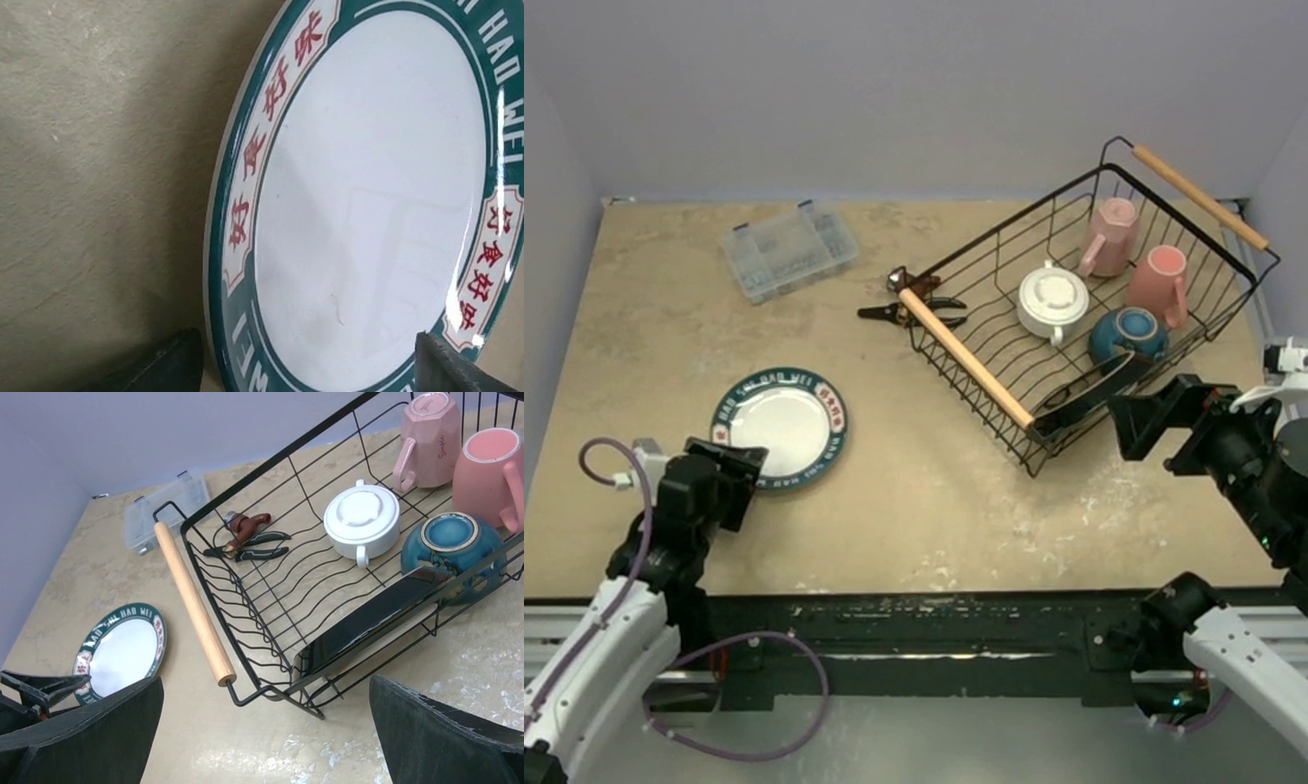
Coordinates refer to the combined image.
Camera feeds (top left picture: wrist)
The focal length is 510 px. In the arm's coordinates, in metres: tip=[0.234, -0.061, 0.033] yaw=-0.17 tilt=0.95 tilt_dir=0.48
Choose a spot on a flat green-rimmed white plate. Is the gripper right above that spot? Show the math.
Flat green-rimmed white plate: at (368, 208)
Going straight down, the gripper lands at: (266, 323)
Error right in the image: about 0.055 m
Error up in the image: about 0.027 m
Image right, in the arm's axes = (cos(yaw), sin(yaw)) = (cos(-0.17), sin(-0.17)) = (0.986, -0.169)
Image up, in the arm's axes = (-sin(yaw), cos(yaw)) = (0.169, 0.986)
Move = error right * image right + error up * image up = 0.055 * (0.986, -0.169) + 0.027 * (0.169, 0.986) = (0.059, 0.017) m
Goal = tip + move = (0.234, -0.061) + (0.059, 0.017) = (0.293, -0.044) m
Length of the move = sqrt(0.059^2 + 0.017^2) = 0.061 m
Lined up (within 0.02 m)? 0.061 >= 0.02, so no
